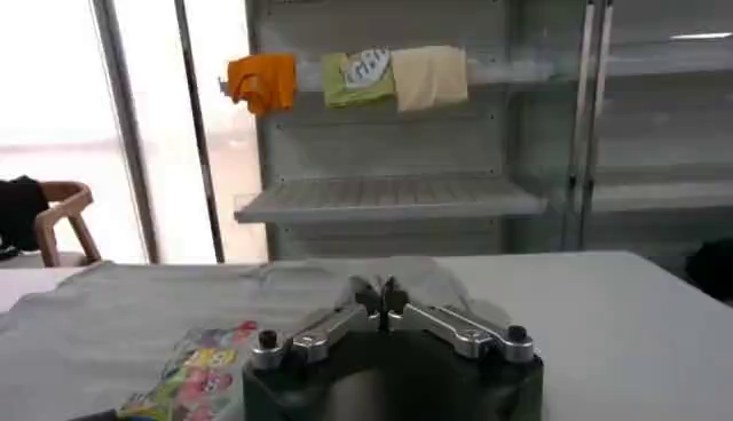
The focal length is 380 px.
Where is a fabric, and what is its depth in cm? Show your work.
Pixel: (357, 74)
Endpoints: (323, 81), (392, 74)
Size in pixels = √((392 − 323)² + (81 − 74)²) = 69 px
Physical size ≈ 18.2 cm
Distance = focal length × physical size ÷ size in pixels = 380 × 18.2 ÷ 69 = 100.2 cm
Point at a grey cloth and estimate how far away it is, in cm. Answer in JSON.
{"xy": [89, 335], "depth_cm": 40.7}
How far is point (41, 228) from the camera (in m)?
1.256
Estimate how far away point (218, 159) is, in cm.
167.4
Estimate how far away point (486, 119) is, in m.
1.370
